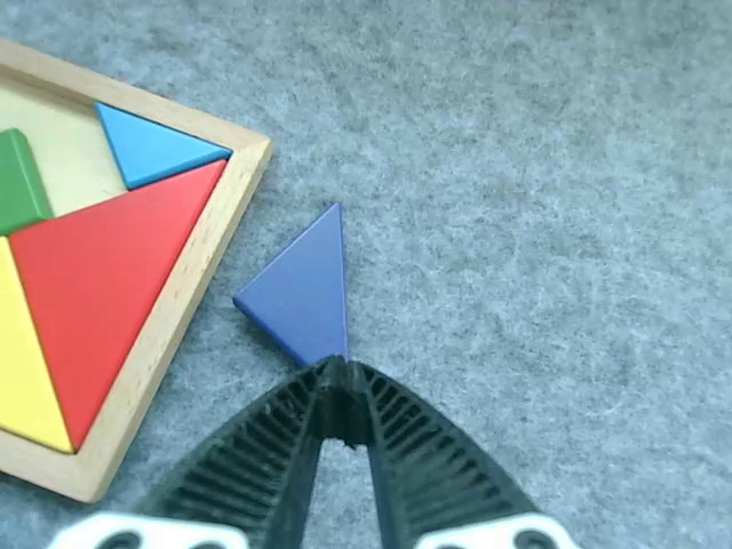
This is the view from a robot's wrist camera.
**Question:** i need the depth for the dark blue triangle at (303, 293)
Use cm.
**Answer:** 15.7 cm

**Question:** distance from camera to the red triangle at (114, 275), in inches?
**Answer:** 6.1 in

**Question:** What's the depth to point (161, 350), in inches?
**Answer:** 5.9 in

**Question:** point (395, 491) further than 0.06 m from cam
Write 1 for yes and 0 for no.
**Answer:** 1

